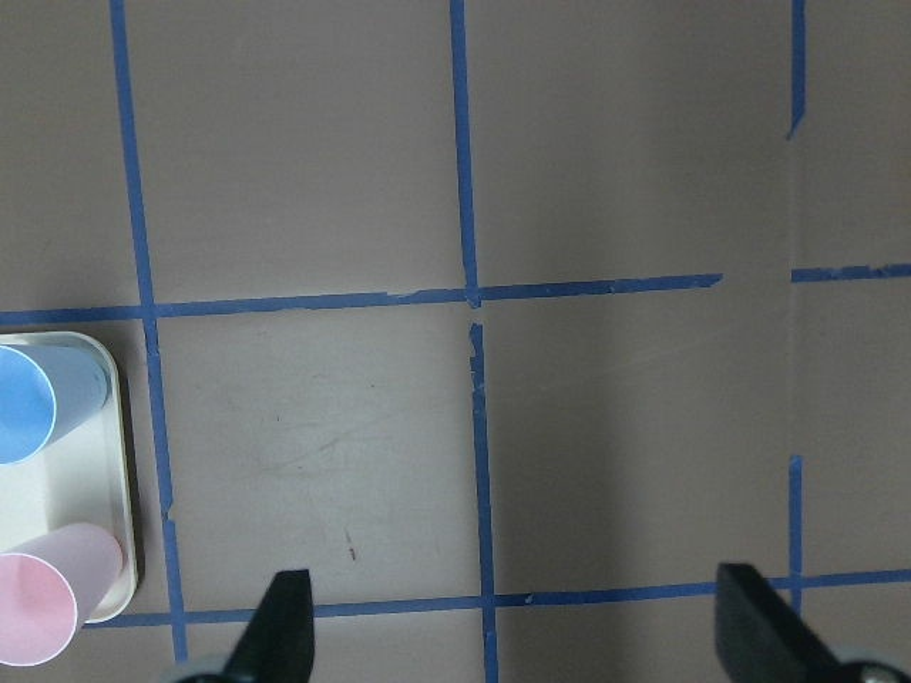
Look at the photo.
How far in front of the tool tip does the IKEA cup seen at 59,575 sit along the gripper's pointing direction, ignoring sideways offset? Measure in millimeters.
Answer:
288
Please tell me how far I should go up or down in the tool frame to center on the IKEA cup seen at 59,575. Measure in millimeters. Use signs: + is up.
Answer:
-136
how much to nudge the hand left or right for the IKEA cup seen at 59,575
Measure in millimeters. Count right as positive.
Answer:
-294
